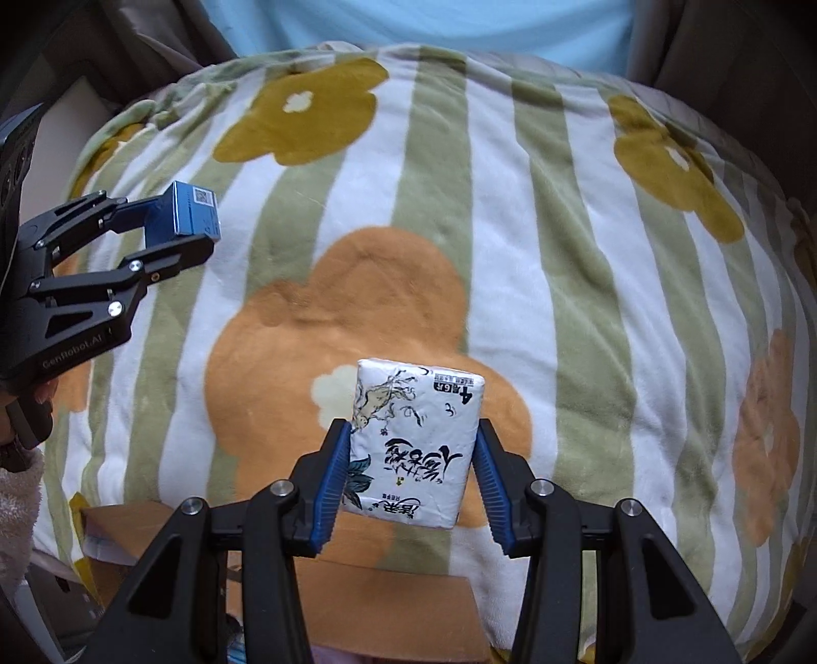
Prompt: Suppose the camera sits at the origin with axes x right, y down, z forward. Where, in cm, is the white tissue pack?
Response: (0.2, 3.1, 10.5)

